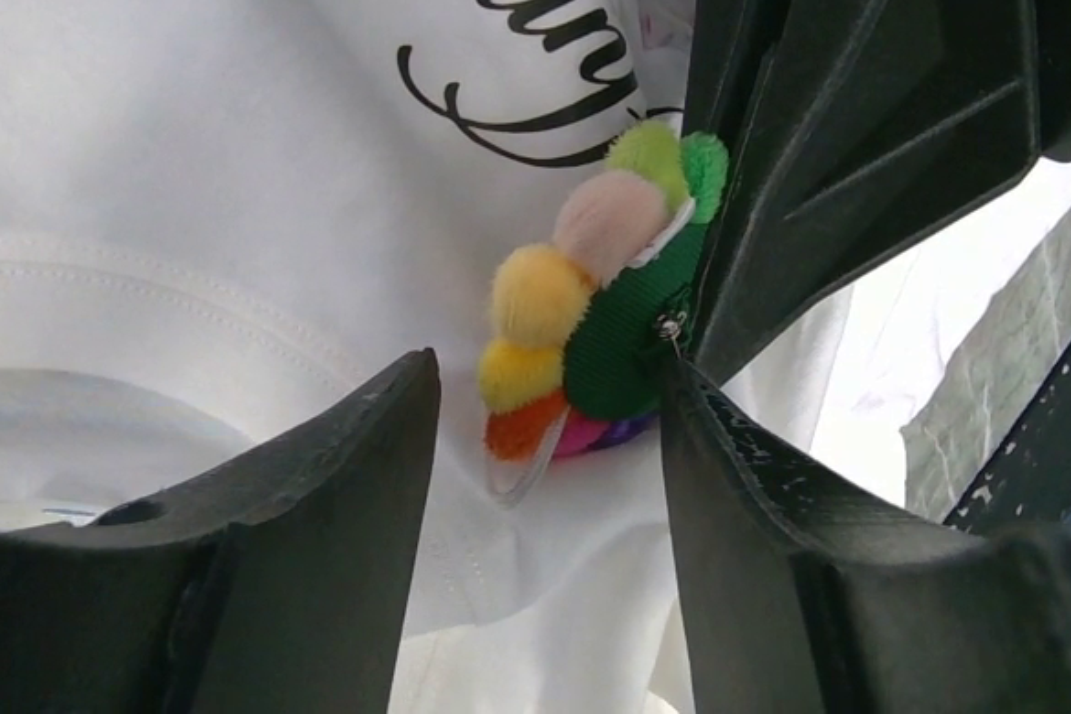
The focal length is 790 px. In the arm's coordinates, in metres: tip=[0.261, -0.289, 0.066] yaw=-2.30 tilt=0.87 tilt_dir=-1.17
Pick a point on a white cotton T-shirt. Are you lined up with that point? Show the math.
White cotton T-shirt: at (207, 108)
Spot straight below the gripper: (547, 372)
Offset right in the image ≈ -0.055 m
Offset up in the image ≈ 0.050 m
Image right, in the arm's axes = (cos(yaw), sin(yaw)) = (cos(-2.30), sin(-2.30)) = (-0.666, -0.746)
Image up, in the arm's axes = (-sin(yaw), cos(yaw)) = (0.746, -0.666)
Move = offset right × image right + offset up × image up = -0.055 × (-0.666, -0.746) + 0.050 × (0.746, -0.666) = (0.074, 0.008) m
New position = tip + move = (0.261, -0.289) + (0.074, 0.008) = (0.335, -0.281) m
Length of the move = √(0.074² + 0.008²) = 0.074 m
Lined up (within 0.02 m)? 0.074 ≥ 0.02, so no
